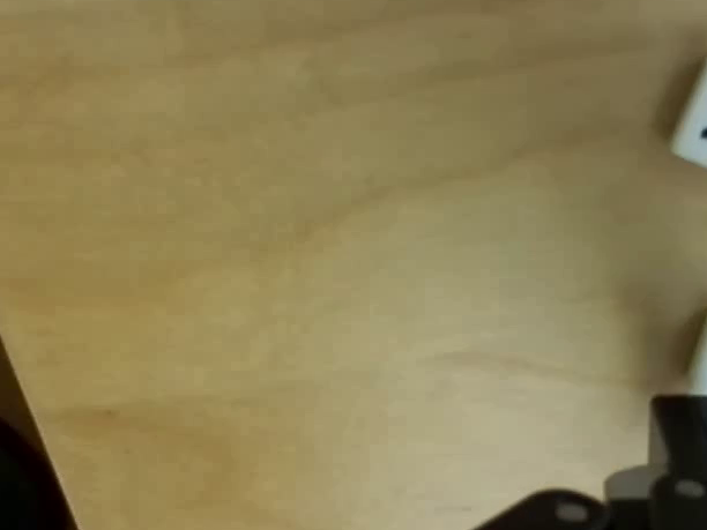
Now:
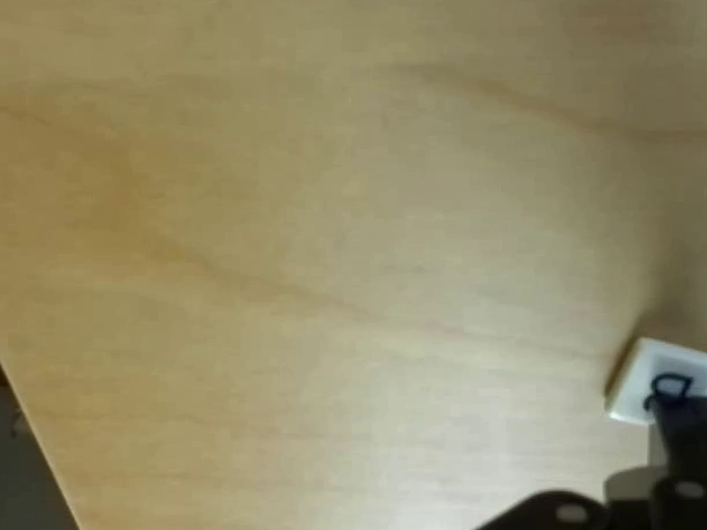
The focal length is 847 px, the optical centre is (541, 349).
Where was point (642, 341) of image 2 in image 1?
out of view
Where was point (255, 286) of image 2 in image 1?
out of view
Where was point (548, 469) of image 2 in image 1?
out of view
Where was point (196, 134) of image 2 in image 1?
[284, 426]
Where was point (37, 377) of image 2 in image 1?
out of view
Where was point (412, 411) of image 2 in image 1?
out of view
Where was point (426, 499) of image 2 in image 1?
out of view
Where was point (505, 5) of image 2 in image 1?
[517, 305]
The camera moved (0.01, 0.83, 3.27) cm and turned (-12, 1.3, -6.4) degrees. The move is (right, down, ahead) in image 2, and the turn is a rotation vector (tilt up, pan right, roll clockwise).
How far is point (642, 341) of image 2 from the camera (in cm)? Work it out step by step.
Match in image 1: out of view, so can't triangulate
Estimated depth ≈ 16.5 cm
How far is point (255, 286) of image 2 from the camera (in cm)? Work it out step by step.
Match in image 1: out of view, so can't triangulate
Estimated depth ≈ 15.2 cm
